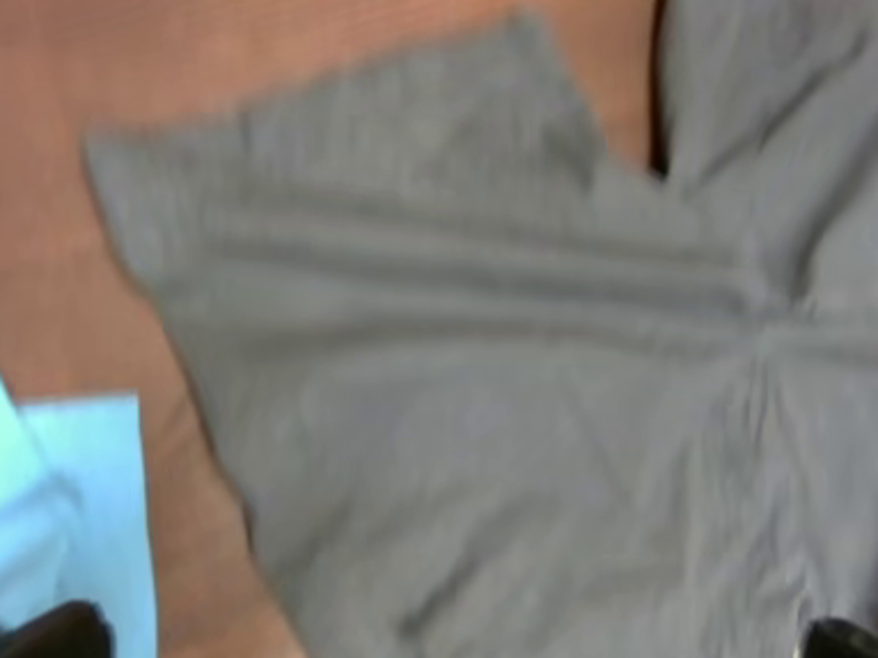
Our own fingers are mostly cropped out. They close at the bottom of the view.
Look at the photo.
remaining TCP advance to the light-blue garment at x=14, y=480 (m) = 0.234
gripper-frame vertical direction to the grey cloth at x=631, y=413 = down
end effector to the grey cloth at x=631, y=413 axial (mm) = 329
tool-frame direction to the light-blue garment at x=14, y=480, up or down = down
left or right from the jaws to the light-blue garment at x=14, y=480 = left
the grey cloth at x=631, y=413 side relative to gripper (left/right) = right
